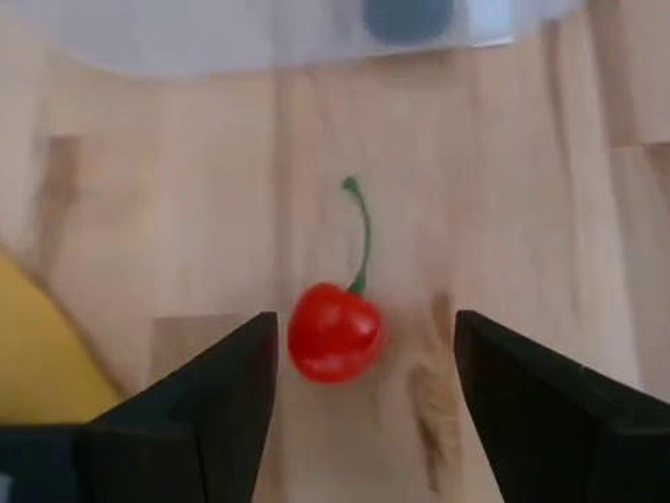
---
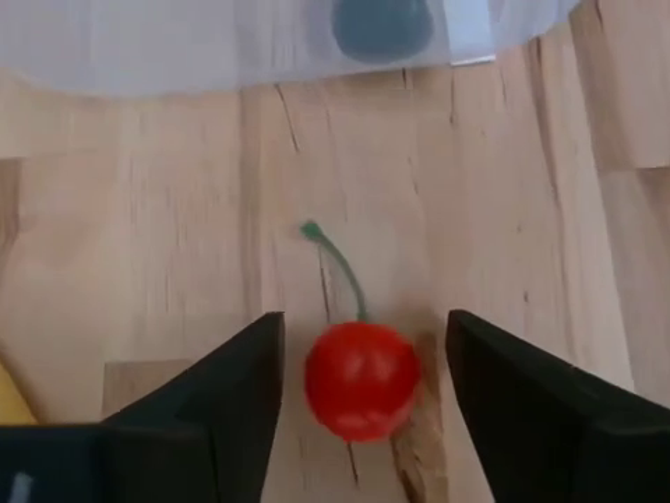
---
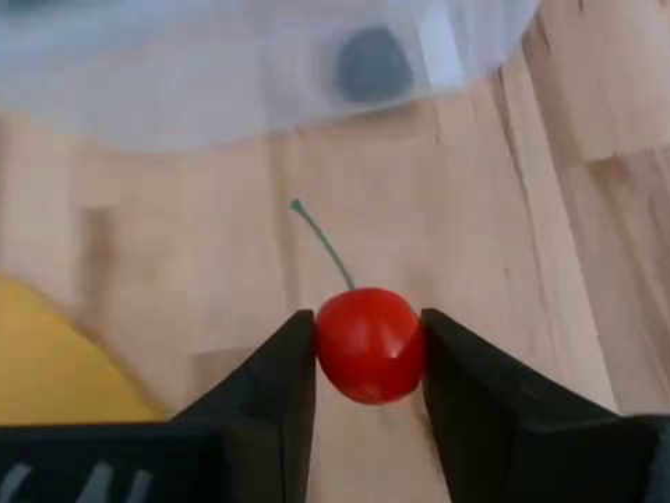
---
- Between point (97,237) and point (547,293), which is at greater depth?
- It's point (97,237).
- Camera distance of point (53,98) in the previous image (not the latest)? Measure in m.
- That's 0.142 m.
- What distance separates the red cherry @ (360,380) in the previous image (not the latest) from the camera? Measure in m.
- About 0.099 m.
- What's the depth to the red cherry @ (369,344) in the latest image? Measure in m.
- Around 0.092 m.
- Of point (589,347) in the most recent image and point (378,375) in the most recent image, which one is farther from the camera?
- Probably point (589,347) in the most recent image.
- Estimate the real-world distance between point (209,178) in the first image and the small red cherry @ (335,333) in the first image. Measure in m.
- About 0.067 m, straight-line.
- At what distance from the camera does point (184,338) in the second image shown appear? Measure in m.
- About 0.120 m.
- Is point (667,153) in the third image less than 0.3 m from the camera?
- Yes
